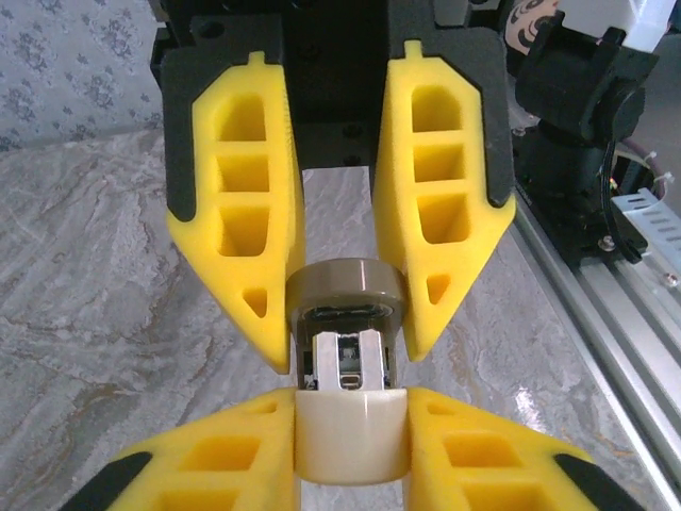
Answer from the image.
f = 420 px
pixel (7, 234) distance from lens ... 44.7 centimetres.
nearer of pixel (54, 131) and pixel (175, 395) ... Pixel (175, 395).
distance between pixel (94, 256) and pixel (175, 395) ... 19.5 centimetres.
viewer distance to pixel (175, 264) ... 39.4 centimetres.
